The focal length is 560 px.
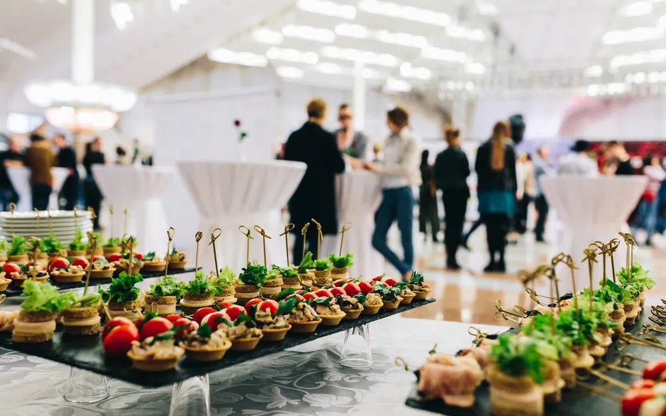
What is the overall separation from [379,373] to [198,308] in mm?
758

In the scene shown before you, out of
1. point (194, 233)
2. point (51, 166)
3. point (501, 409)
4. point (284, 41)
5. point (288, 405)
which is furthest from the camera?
point (284, 41)

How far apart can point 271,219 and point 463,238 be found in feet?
10.4

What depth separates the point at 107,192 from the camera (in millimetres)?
5125

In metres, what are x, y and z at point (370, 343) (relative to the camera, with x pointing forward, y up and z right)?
(2.67, -0.65, 0.18)

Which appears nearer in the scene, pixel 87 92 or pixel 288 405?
pixel 288 405

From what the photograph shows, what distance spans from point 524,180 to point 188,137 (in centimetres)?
525

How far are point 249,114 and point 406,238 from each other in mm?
2286

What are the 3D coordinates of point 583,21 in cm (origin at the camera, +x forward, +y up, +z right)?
(1143, 380, 510)

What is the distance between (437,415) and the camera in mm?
1601

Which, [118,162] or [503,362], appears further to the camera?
[118,162]

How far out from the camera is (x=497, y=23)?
1276 centimetres

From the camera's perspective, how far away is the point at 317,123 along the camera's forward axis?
12.4ft

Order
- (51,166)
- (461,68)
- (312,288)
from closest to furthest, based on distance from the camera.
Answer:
(312,288) < (51,166) < (461,68)

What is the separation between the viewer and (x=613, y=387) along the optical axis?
1.35 m

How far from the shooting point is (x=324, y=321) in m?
1.92

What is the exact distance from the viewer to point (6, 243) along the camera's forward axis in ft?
9.34

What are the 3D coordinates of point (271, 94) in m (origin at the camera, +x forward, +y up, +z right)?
(5.44, 1.10, -0.60)

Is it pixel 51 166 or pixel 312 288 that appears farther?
pixel 51 166

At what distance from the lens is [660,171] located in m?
8.38

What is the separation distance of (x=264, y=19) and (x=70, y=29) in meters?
3.91

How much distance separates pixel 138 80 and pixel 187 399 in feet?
41.8

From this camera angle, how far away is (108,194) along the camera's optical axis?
5152mm
